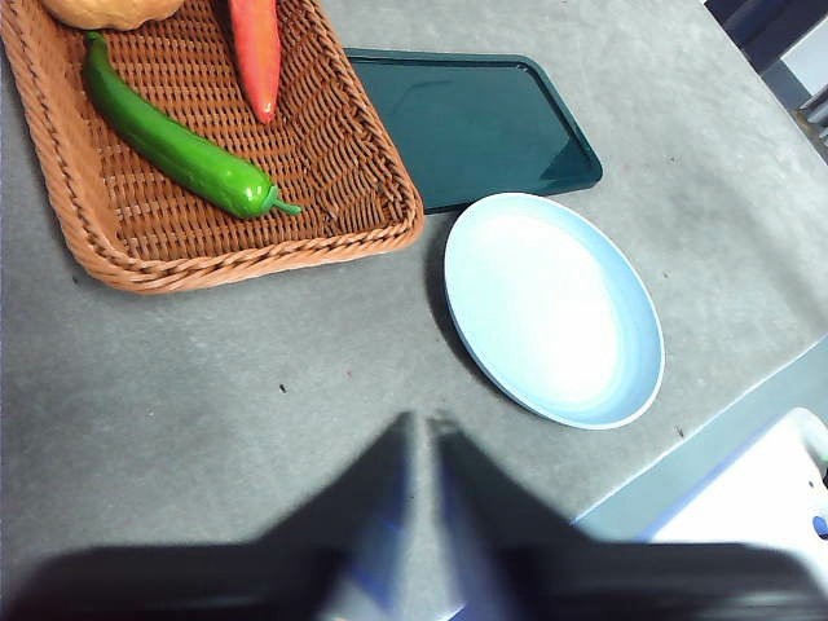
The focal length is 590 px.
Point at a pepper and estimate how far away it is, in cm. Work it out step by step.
Position in the image: (223, 177)
Opposite edges: (84, 64), (262, 214)
Size in the image = √((262 − 84)² + (214 − 64)²) = 233 px
Physical size ≈ 13.9 cm
Distance from the camera = focal length × physical size / size in the image = 590 × 13.9 / 233 = 35.2 cm
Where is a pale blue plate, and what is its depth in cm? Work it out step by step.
Position in the image: (553, 311)
Opposite edges: (470, 208), (636, 415)
Size in the image = √((636 − 470)² + (415 − 208)²) = 265 px
Physical size ≈ 19.5 cm
Distance from the camera = focal length × physical size / size in the image = 590 × 19.5 / 265 = 43.4 cm
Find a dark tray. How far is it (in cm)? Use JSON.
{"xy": [481, 126], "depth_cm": 53.3}
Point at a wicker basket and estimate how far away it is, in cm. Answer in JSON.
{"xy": [145, 236], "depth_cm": 33.0}
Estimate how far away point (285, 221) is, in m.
0.376
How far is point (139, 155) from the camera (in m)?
0.353
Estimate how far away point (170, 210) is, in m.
0.347
